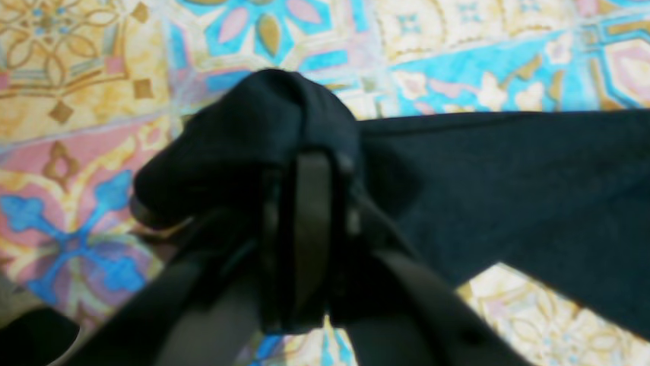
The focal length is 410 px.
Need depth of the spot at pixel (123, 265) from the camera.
15.2 cm from the camera.
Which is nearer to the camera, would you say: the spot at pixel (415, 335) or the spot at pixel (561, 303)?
The spot at pixel (415, 335) is the nearer one.
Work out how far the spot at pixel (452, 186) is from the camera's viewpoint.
I'd estimate 16.4 cm.
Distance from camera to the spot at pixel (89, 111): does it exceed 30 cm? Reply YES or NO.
NO
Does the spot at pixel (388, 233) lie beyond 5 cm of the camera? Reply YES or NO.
YES
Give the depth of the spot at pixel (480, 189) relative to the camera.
Around 16.5 cm.
